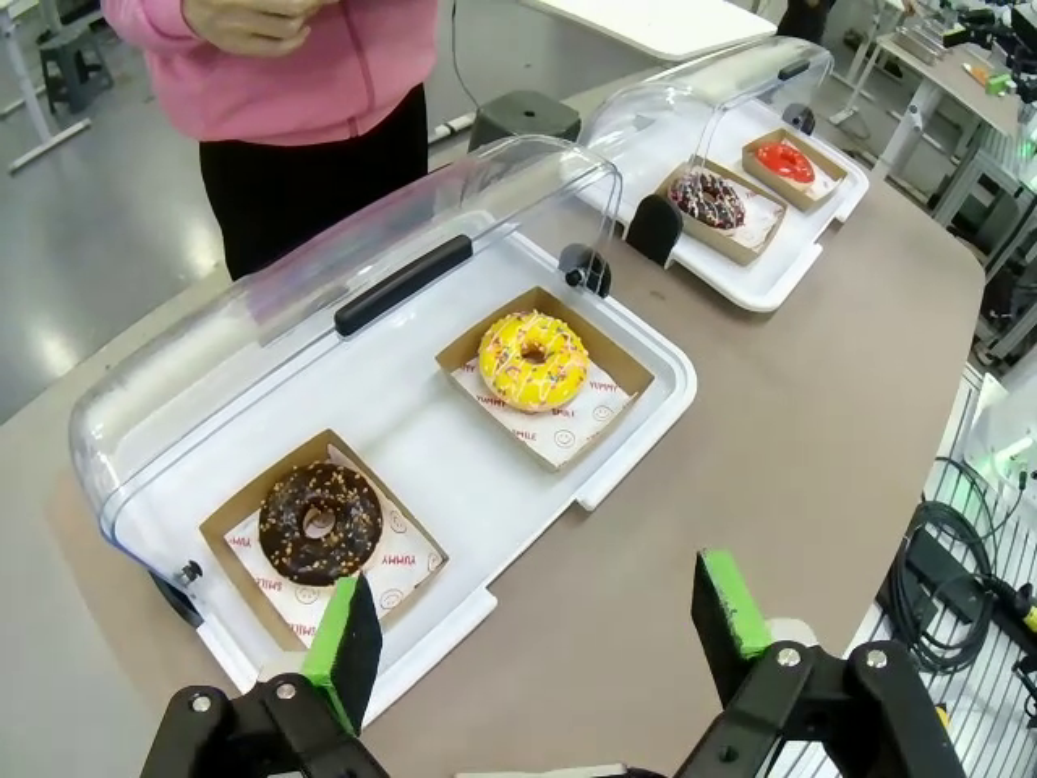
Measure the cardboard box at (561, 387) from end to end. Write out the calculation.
Real size: about 14.2 cm
Edges: (485, 318), (606, 428)
Size in pixels = sqrt((606 - 485)^2 + (428 - 318)^2) = 164 px
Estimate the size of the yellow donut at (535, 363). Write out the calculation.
Real size: about 9.1 cm
Edges: (494, 323), (570, 399)
Size in pixels = sqrt((570 - 494)^2 + (399 - 323)^2) = 107 px
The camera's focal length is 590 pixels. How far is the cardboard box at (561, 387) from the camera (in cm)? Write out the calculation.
Distance = focal length * real size / size in pixels = 590 * 14.2 / 164 = 51.1 cm
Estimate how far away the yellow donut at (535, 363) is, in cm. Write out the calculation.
Distance = focal length * real size / size in pixels = 590 * 9.1 / 107 = 50.2 cm
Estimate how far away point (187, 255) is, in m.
1.70
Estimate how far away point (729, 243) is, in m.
0.61
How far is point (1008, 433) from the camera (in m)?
0.66
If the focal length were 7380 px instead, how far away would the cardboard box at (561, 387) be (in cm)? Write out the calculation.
Distance = focal length * real size / size in pixels = 7380 * 14.2 / 164 = 639.0 cm
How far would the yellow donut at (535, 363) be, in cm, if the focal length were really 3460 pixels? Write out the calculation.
Distance = focal length * real size / size in pixels = 3460 * 9.1 / 107 = 294.3 cm
